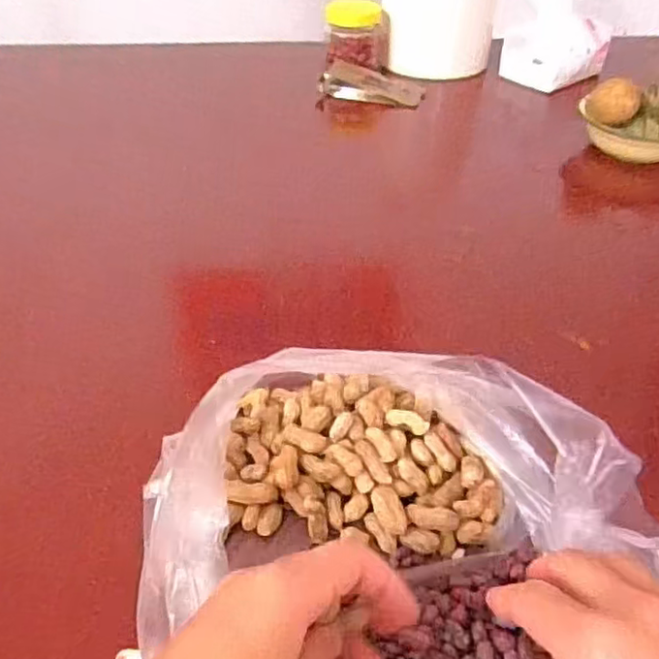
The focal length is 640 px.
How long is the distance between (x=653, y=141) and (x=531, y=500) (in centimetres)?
50.4

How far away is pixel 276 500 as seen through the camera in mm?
360

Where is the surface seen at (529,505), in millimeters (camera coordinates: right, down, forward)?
(108, 95, 344)

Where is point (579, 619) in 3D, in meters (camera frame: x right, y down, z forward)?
(0.088, 0.102, 0.224)

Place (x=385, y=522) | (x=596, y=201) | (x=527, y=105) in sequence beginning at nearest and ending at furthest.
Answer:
(x=385, y=522), (x=596, y=201), (x=527, y=105)

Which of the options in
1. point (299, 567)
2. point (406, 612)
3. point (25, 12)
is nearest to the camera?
point (299, 567)

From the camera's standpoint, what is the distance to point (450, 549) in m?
0.34

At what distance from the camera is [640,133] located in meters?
0.68

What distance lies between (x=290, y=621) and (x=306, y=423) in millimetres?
170

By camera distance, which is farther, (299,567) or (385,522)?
(385,522)

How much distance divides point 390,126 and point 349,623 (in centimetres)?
78.1

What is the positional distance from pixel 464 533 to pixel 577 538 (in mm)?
60

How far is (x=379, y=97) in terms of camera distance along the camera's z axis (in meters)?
0.82

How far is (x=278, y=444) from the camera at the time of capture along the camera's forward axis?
1.237ft

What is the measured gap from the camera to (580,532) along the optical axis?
310 millimetres

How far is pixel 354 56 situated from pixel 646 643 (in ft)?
2.69

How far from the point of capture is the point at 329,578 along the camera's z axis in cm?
24.8

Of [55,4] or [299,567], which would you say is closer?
[299,567]

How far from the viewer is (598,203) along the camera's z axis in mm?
779

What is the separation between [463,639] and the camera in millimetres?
302

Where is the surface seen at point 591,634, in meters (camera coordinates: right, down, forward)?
(0.089, 0.104, 0.218)

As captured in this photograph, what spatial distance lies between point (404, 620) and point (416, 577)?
6.4 centimetres

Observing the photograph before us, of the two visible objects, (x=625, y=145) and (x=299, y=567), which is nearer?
(x=299, y=567)
